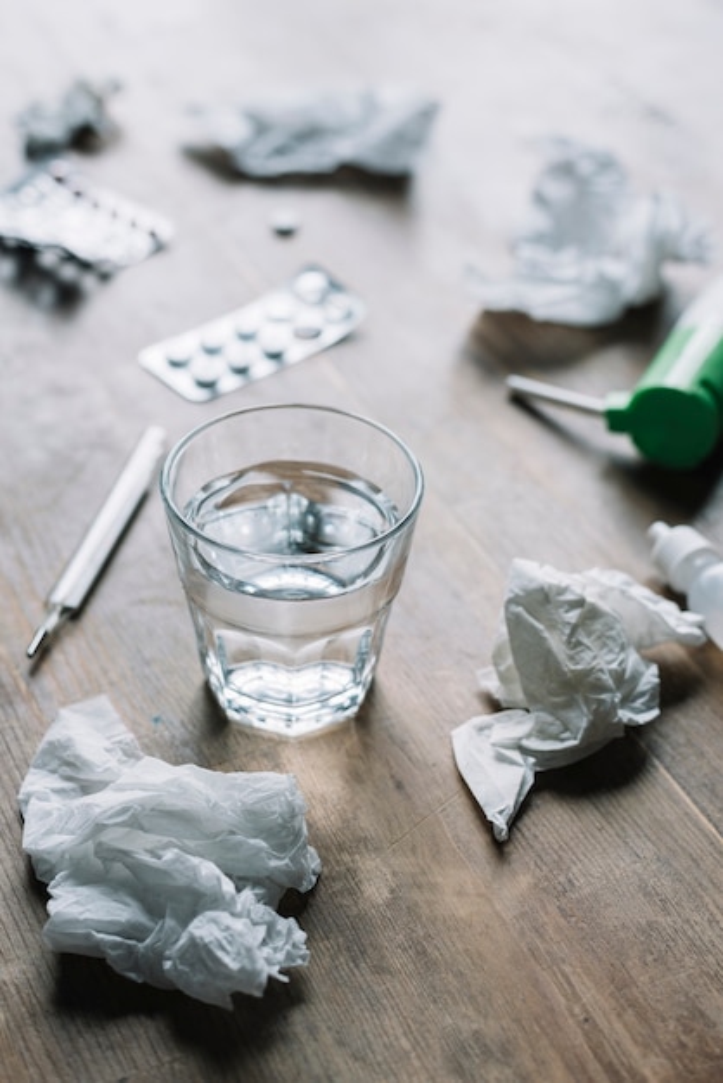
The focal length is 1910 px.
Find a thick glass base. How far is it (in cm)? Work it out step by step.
Position in the image: (291, 698)
Endpoints: (215, 696), (365, 694)
Apparent size = √((365 − 215)² + (696 − 694)²) = 150 px
Actual size ≈ 4.9 cm
Distance from the camera = focal length × actual size / apparent size = 1910 × 4.9 / 150 = 62.4 cm
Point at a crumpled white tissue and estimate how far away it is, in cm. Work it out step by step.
Position in the image: (165, 858)
Endpoints: (33, 762), (303, 962)
Apparent size = √((303 − 33)² + (962 − 762)²) = 336 px
Actual size ≈ 9.9 cm
Distance from the camera = focal length × actual size / apparent size = 1910 × 9.9 / 336 = 56.3 cm
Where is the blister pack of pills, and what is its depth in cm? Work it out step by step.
Position in the image: (256, 338)
Endpoints: (159, 378), (355, 296)
Apparent size = √((355 − 159)² + (378 − 296)²) = 212 px
Actual size ≈ 8.8 cm
Distance from the camera = focal length × actual size / apparent size = 1910 × 8.8 / 212 = 79.3 cm
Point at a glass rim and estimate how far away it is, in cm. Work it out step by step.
Position in the image: (263, 556)
Endpoints: (159, 480), (422, 490)
Apparent size = √((422 − 159)² + (490 − 480)²) = 263 px
Actual size ≈ 8.2 cm
Distance from the camera = focal length × actual size / apparent size = 1910 × 8.2 / 263 = 59.6 cm
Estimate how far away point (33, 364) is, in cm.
77.3
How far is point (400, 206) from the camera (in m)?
0.90
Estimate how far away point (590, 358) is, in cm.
80.5
